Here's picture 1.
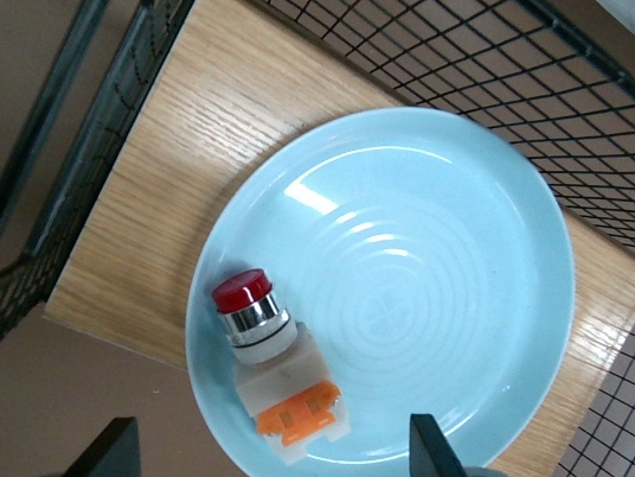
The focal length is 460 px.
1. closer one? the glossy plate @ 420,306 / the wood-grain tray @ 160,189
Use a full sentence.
Measured from the camera, the closer of the glossy plate @ 420,306 and the wood-grain tray @ 160,189 is the wood-grain tray.
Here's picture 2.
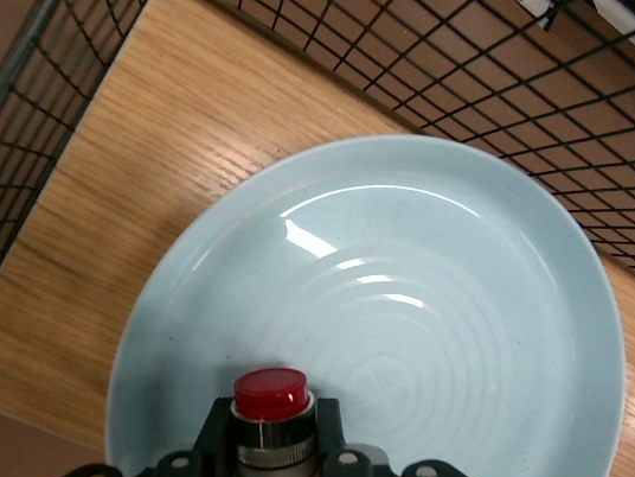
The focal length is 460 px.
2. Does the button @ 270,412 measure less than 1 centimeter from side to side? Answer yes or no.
no
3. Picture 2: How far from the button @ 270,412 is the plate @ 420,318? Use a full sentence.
Taking depth into account, the plate @ 420,318 and the button @ 270,412 are 6.8 centimeters apart.
